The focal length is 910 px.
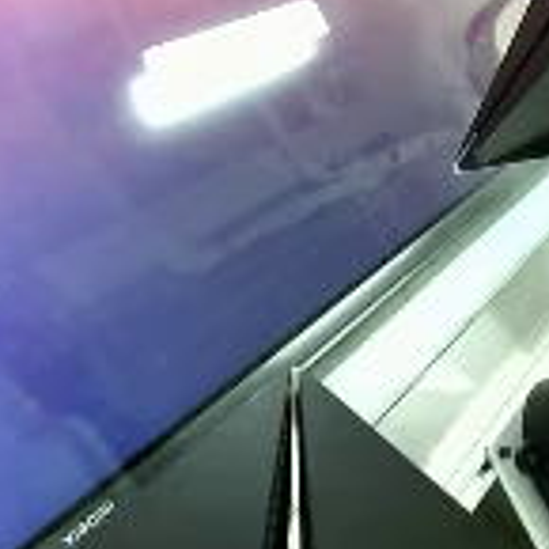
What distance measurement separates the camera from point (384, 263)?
1.971 ft

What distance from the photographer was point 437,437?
22.14 inches

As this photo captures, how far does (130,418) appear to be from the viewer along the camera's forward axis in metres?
0.431

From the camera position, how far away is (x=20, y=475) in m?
0.386

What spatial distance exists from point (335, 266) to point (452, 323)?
100 millimetres

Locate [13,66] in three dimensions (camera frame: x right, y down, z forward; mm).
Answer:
(-126, -101, 441)

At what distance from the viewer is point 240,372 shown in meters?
0.487

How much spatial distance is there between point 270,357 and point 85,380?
0.120 metres

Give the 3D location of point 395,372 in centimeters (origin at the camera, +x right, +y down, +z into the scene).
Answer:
(7.3, 6.0, 55.0)

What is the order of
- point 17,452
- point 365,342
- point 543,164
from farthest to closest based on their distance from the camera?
point 543,164
point 365,342
point 17,452

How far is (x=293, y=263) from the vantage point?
54.0 centimetres

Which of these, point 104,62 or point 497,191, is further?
point 497,191

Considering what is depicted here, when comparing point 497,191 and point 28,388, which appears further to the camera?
point 497,191

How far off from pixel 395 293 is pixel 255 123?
0.145 m

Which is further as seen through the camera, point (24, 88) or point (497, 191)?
point (497, 191)

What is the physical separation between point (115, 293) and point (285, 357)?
11.3 cm

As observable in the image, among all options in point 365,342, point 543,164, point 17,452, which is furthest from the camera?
point 543,164

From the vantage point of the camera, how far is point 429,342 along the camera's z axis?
1.916 ft

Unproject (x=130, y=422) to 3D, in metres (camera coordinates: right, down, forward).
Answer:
(-0.068, 0.070, 0.431)

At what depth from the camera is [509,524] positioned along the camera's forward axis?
0.567 meters

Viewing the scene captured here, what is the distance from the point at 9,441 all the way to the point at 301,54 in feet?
1.086

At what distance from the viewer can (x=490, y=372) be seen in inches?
24.78

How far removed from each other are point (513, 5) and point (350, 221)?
0.380 m
